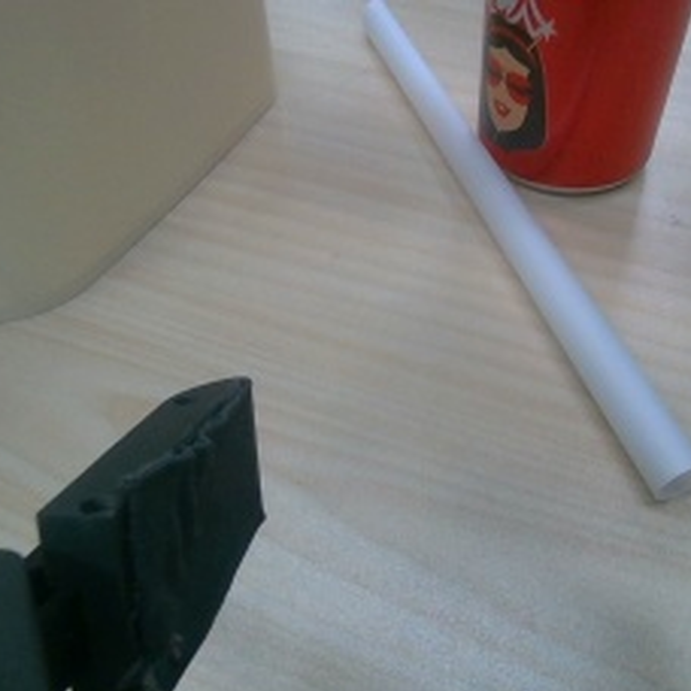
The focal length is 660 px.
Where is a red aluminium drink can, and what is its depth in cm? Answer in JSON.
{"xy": [580, 53], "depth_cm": 17.1}
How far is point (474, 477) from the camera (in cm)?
14.7
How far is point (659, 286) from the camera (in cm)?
18.4
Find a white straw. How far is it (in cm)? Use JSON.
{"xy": [665, 456], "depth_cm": 14.4}
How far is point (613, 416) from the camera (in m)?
0.153
